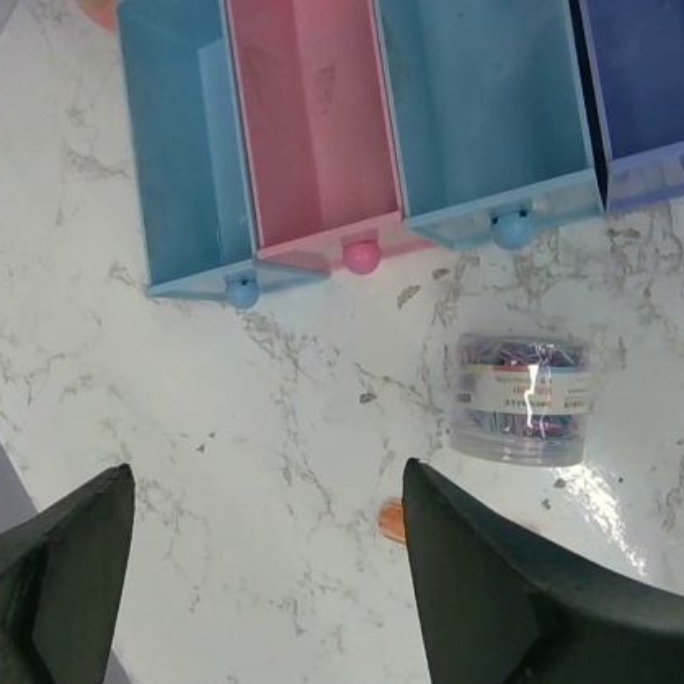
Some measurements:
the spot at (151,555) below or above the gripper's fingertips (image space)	below
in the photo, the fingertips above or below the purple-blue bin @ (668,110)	below
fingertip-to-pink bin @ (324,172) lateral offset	3.2cm right
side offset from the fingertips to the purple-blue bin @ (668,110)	17.7cm right
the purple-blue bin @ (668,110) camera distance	28.0cm
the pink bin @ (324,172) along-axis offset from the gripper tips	25.6cm
